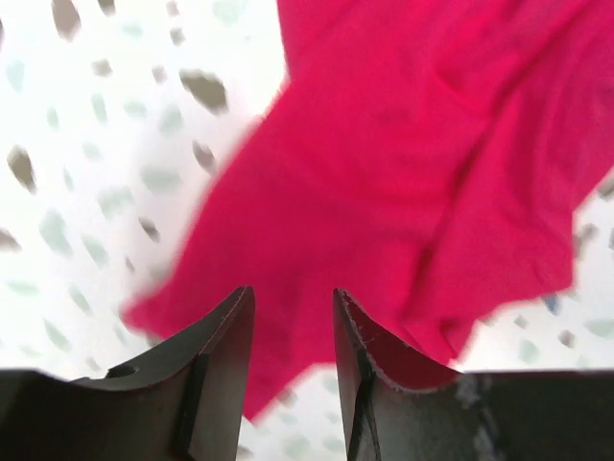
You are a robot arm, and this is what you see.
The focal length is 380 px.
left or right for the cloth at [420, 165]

Right

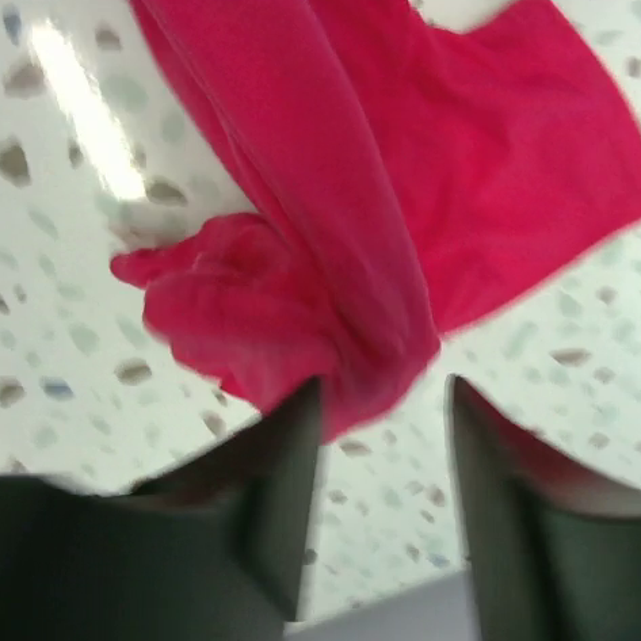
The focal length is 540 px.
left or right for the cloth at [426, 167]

Right

